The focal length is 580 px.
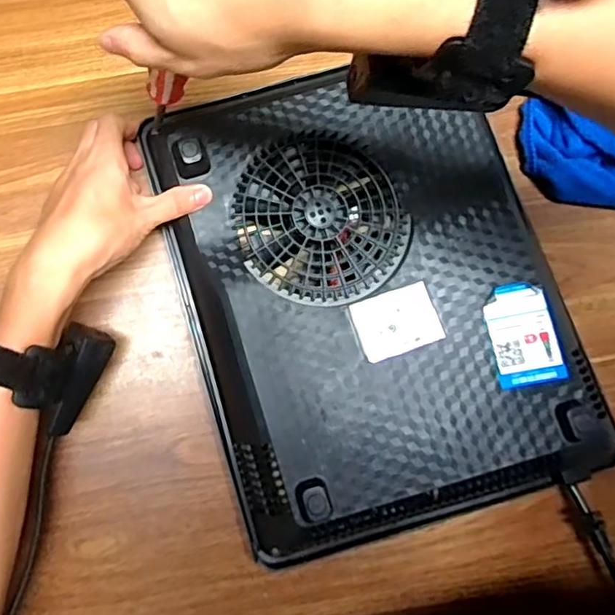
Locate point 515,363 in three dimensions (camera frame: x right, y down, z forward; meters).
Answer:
(0.135, 0.033, 0.440)

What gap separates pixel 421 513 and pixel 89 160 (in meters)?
0.35

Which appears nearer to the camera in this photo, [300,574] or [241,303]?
[241,303]

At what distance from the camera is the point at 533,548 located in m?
0.50

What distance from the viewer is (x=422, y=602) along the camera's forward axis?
1.583 ft

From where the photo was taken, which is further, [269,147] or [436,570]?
[436,570]

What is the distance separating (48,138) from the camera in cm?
42.9

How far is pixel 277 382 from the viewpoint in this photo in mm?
413

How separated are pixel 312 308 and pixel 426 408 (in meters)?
0.10

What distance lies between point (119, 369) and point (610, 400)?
37.2 centimetres

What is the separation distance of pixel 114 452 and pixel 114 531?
0.179 feet

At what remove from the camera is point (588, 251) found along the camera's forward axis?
50.8cm

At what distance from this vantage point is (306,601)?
1.536ft

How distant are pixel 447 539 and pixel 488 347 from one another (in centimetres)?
15.0

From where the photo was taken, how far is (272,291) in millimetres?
416

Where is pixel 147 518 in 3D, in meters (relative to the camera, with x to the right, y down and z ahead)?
(-0.121, 0.153, 0.448)

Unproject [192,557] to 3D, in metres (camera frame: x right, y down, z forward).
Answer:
(-0.088, 0.179, 0.455)

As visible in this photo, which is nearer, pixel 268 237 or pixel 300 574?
pixel 268 237

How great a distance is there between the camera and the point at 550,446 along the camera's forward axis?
1.452 feet

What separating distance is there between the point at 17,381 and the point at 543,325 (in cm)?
34.6

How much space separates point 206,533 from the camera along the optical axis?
1.495 ft
